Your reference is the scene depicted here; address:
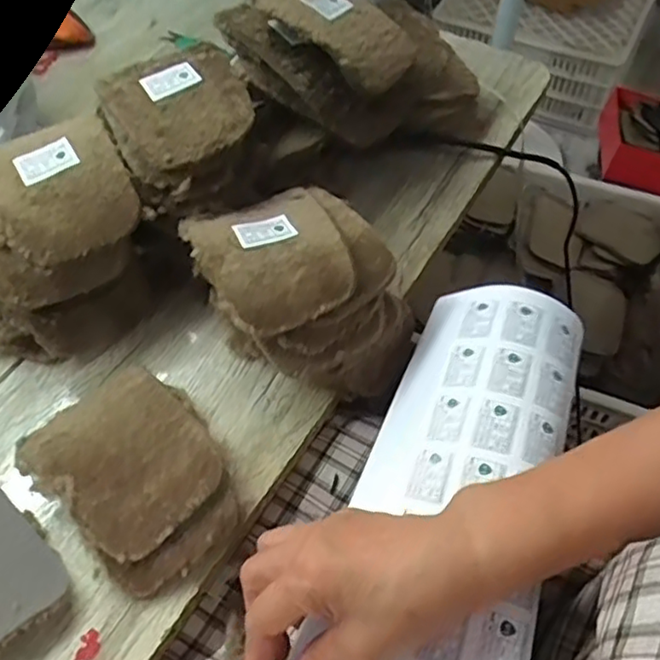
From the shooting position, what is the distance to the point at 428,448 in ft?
1.289

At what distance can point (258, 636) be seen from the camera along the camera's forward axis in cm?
31.3

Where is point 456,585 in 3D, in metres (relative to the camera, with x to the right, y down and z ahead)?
(0.057, 0.116, 0.287)

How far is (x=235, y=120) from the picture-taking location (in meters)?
0.456

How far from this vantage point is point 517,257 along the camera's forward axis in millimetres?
1031

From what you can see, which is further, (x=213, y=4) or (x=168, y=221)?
(x=213, y=4)

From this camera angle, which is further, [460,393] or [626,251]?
[626,251]

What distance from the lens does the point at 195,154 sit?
1.463ft

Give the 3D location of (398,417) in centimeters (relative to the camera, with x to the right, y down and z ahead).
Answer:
(4.5, 5.8, 41.9)

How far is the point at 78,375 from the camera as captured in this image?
0.468 metres

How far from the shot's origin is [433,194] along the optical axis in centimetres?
57.1

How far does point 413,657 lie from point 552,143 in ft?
4.331

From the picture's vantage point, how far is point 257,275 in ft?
1.381

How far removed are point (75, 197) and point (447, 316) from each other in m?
0.274

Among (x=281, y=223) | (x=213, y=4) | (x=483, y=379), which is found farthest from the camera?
(x=213, y=4)

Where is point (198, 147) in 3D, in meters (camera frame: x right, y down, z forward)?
(-0.092, -0.128, 0.445)

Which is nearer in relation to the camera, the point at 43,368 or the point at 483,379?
the point at 483,379

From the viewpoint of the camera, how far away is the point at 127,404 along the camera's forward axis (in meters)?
0.430

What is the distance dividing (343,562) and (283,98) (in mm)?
355

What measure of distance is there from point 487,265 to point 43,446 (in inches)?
30.94

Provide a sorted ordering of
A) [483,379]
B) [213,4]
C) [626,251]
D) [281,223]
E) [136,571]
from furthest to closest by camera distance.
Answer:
[626,251] > [213,4] > [281,223] > [483,379] > [136,571]

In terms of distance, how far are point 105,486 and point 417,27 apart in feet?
1.600

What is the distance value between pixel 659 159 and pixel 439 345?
2.678ft
